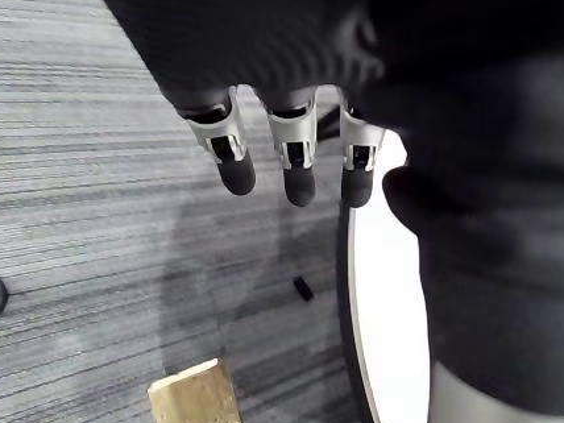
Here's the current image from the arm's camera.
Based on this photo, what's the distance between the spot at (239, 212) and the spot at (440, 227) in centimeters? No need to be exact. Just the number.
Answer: 54
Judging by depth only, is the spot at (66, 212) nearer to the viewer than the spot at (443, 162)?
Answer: No.
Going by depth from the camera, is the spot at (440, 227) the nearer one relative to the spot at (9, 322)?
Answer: Yes.
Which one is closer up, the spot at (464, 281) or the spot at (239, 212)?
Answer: spot at (464, 281)
